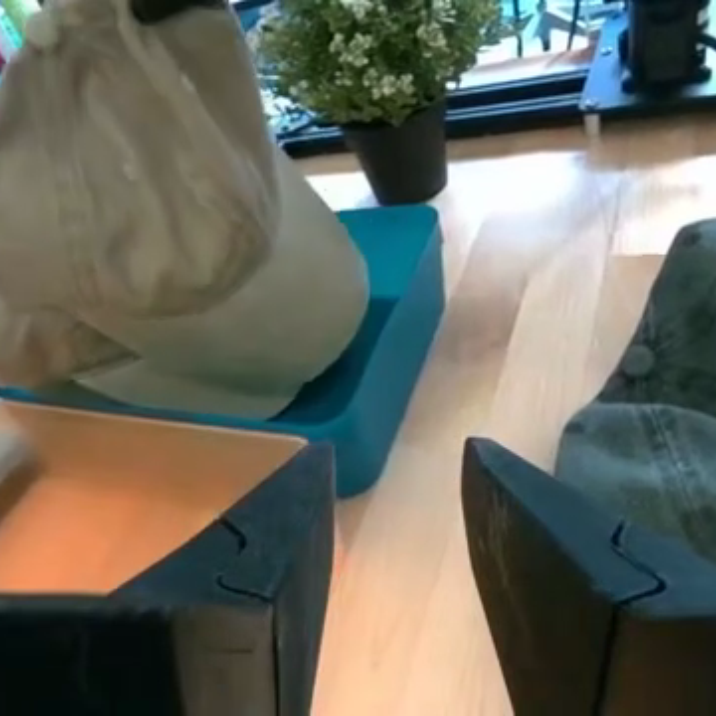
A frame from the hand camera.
**Question:** The distance from the gripper fingertips to the hat at x=156, y=209 is what? (Unit: m) Round it.
**Answer:** 0.21

